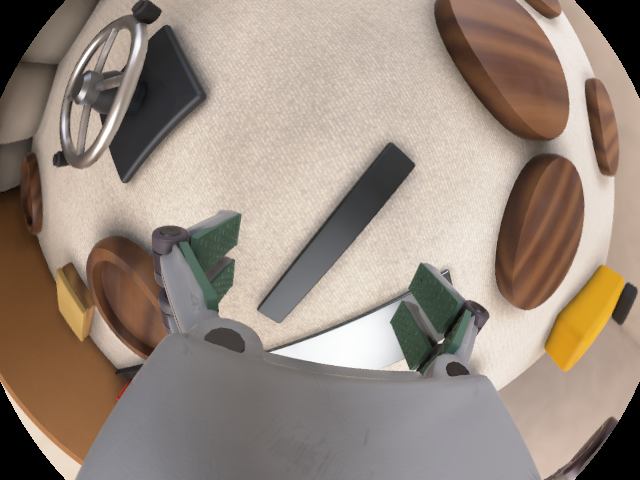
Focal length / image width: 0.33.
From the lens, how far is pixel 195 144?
132 millimetres

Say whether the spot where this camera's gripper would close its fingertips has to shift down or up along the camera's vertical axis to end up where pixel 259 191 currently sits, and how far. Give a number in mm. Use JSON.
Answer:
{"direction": "up", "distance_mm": 57}

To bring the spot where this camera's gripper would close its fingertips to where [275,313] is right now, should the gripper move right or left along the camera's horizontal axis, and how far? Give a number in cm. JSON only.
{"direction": "left", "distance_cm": 4.1}

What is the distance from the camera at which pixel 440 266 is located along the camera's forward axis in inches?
6.41

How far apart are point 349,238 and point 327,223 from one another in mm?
19

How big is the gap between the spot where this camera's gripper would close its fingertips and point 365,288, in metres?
0.058

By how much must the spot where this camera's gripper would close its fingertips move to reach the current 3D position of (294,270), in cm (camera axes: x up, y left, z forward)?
(-0.1, 2.2, 2.8)

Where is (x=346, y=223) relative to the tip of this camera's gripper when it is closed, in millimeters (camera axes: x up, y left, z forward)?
(33, -15, 16)

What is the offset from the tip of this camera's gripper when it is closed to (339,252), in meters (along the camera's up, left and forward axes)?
(0.013, -0.011, 0.023)

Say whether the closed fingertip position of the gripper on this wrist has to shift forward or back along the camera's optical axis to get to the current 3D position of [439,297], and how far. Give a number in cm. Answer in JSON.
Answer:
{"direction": "back", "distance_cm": 3.2}

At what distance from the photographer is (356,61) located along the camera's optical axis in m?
0.111

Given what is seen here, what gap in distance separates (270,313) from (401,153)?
161 mm

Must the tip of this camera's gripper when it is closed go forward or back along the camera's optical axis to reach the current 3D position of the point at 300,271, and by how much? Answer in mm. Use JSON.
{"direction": "forward", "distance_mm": 29}

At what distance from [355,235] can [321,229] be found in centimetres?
2.4

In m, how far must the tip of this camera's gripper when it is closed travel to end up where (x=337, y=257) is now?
0.028

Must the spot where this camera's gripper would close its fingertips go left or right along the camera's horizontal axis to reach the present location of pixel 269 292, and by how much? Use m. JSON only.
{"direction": "left", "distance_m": 0.044}

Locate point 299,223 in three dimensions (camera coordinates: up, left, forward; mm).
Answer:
(12, 15, 152)

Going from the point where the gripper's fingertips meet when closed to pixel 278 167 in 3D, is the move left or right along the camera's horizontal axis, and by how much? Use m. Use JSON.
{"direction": "left", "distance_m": 0.032}

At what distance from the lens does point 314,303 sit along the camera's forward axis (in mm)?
175

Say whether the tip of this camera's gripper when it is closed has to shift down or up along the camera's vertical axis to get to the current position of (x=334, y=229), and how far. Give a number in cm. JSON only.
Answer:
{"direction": "up", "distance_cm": 2.9}
